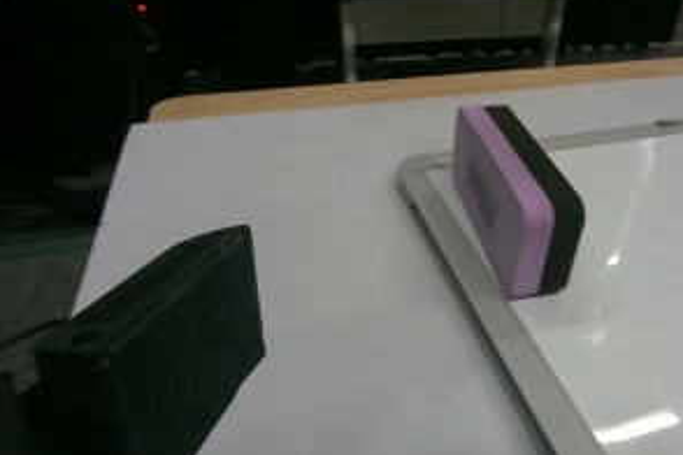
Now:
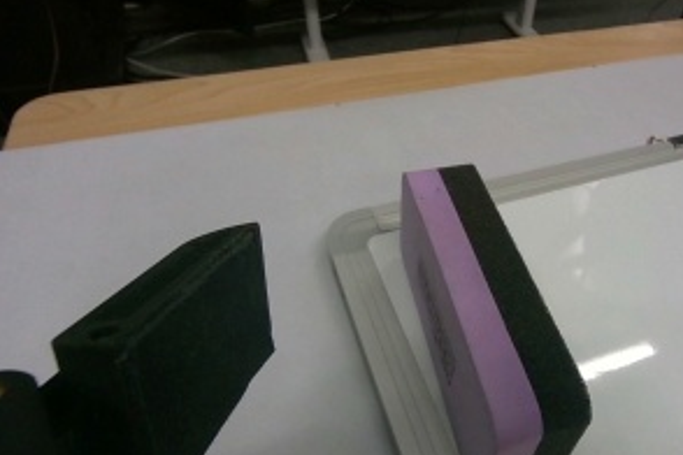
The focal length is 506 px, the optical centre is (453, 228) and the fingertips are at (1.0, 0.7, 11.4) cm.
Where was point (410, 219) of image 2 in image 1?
[462, 136]
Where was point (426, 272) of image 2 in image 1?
[475, 166]
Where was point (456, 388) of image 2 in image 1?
[496, 228]
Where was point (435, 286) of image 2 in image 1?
[483, 170]
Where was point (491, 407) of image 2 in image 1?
[523, 207]
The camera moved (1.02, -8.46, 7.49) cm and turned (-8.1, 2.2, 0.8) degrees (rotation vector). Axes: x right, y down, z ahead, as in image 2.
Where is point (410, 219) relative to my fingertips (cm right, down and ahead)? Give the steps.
In image 1: (462, 136)
Lens distortion: small
Corrected for the turn = (462, 136) rotated by (8.1, -2.2, -0.8) degrees = (441, 60)
Shift in y = 60 - 219 = -159 px
Pixels from centre = 60 - 228 = -168 px
Depth = (focal length * move down - pixels from centre * move ahead) / shift = (506 * (-8.46) - (-168) * 7.49) / (-159) = (-4280.76 - (-1258.32)) / (-159) = -3022.44 / (-159) = 19.0 cm
Right of the camera = (x - centre x) * depth / focal length = (410 - 453) * 19.0 / 506 = -1.6 cm
Down from the camera = (y - centre y) * depth / focal length = (219 - 228) * 19.0 / 506 = -0.3 cm
Offset = (right, down, depth) - fingertips = (-1.6, -0.3, 19.0) - (1.0, 0.7, 11.4) = (-2.6, -1.0, 7.6) cm
Would the fingertips close on that exact spot? no
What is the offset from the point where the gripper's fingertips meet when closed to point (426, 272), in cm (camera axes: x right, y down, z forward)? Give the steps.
In image 1: (475, 166)
Lens distortion: small
Corrected for the turn = (475, 166) rotated by (8.1, -2.2, -0.8) degrees = (454, 92)
Shift in y = 92 - 272 = -180 px
Pixels from centre = 92 - 228 = -136 px
Depth = (focal length * move down - pixels from centre * move ahead) / shift = (506 * (-8.46) - (-136) * 7.49) / (-180) = (-4280.76 - (-1018.64)) / (-180) = -3262.12 / (-180) = 18.1 cm
Right of the camera = (x - centre x) * depth / focal length = (426 - 453) * 18.1 / 506 = -1.0 cm
Down from the camera = (y - centre y) * depth / focal length = (272 - 228) * 18.1 / 506 = 1.6 cm
Offset = (right, down, depth) - fingertips = (-1.0, 1.6, 18.1) - (1.0, 0.7, 11.4) = (-2.0, 0.9, 6.7) cm
Would the fingertips close on that exact spot? no
